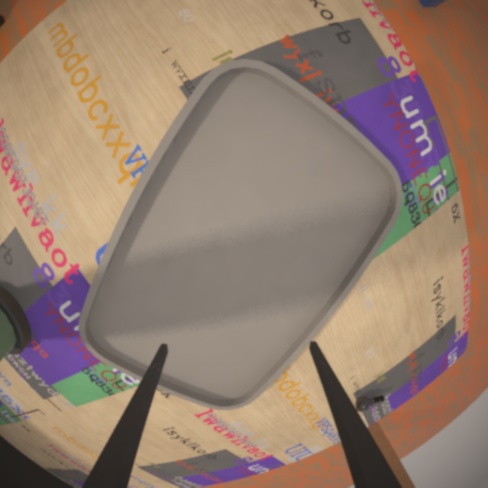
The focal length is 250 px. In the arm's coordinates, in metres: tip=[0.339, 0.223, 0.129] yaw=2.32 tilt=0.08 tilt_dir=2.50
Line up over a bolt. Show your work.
Bolt: pixel (364, 402)
Going straight down, the gripper lands at: (227, 264)
Gap right in the picture ≈ 0.177 m
Gap up in the picture ≈ -0.207 m
Picture right, in the arm's axes = (cos(yaw), sin(yaw)) = (cos(2.32), sin(2.32)) = (-0.681, 0.732)
Picture up, in the arm's axes = (-sin(yaw), cos(yaw)) = (-0.732, -0.681)
Move = gap right * picture right + gap up * picture up = 0.177 * (-0.681, 0.732) + (-0.207) * (-0.732, -0.681) = (0.031, 0.271) m
Target = tip + move = (0.339, 0.223) + (0.031, 0.271) = (0.370, 0.494) m
Distance to move = sqrt(0.031^2 + 0.271^2) = 0.273 m
Lined up already (within 0.02 m)? 0.273 >= 0.02, so no
